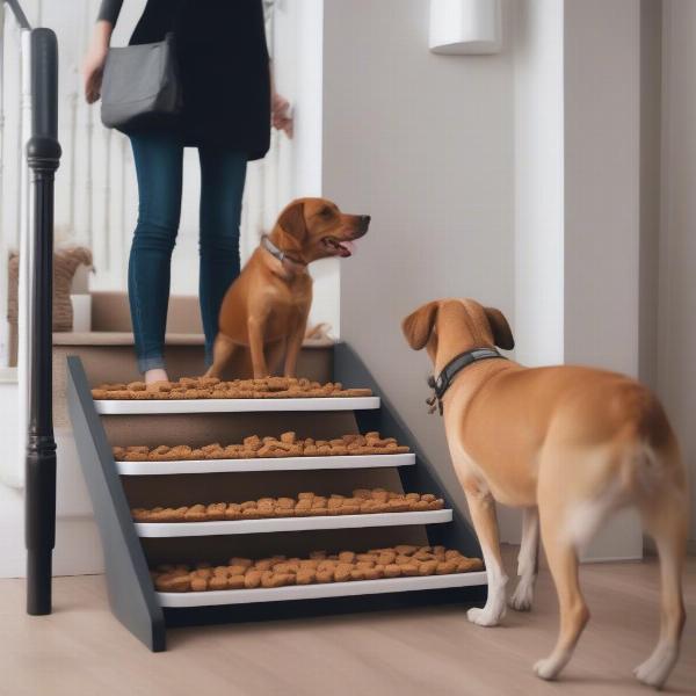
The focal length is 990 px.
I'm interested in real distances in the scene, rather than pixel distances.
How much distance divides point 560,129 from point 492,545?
1419 mm

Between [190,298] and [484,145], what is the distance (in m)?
1.79

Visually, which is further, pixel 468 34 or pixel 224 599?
pixel 468 34

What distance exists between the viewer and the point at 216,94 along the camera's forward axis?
297cm

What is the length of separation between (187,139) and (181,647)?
5.19ft

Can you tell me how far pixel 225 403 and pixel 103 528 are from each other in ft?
1.45

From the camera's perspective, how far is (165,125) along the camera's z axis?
282cm

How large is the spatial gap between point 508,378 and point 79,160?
3668 mm

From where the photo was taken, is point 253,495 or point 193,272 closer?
point 253,495

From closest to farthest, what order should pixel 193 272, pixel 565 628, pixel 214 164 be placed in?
pixel 565 628, pixel 214 164, pixel 193 272

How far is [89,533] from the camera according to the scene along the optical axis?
2.71m

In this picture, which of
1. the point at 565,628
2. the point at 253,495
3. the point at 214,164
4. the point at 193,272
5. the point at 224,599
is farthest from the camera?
the point at 193,272

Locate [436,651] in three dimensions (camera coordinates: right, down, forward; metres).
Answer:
(0.18, 0.60, 1.96)

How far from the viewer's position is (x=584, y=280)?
2963 mm

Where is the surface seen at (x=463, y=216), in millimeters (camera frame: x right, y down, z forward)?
(377, -430, 3246)

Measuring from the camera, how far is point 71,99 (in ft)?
16.6

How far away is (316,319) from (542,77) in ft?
3.50

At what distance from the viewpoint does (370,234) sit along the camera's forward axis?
10.4ft

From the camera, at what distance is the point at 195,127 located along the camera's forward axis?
2.95 m

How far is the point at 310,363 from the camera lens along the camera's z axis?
10.00ft

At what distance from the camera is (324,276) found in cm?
329

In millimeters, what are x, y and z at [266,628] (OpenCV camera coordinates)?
(-176, 601, 2135)

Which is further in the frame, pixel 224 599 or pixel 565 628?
pixel 224 599
